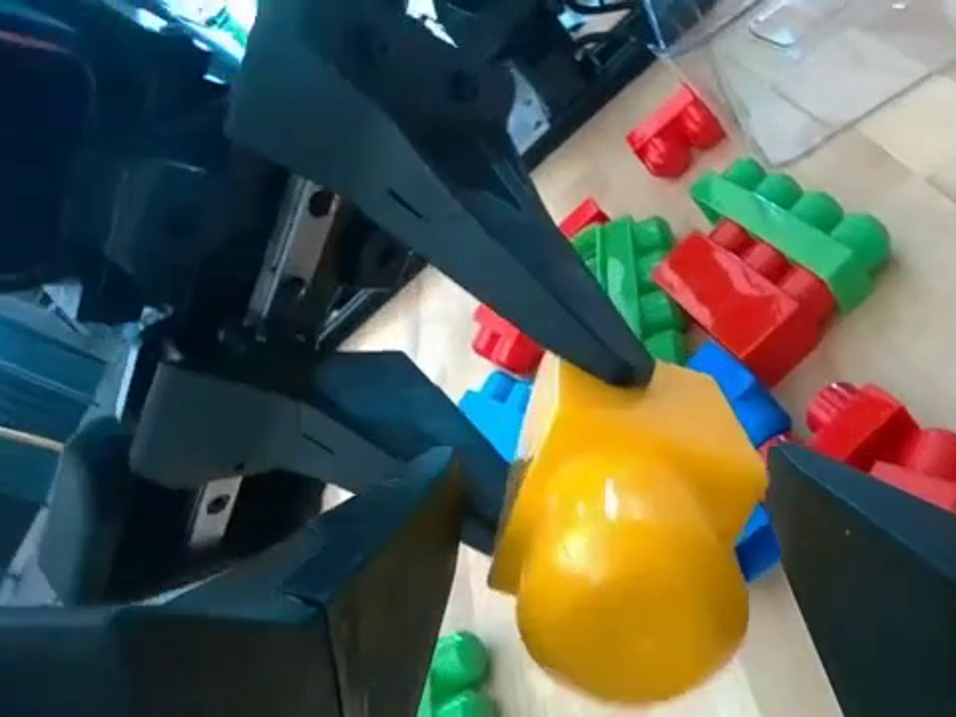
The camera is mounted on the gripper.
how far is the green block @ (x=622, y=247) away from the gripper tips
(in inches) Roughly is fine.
12 inches

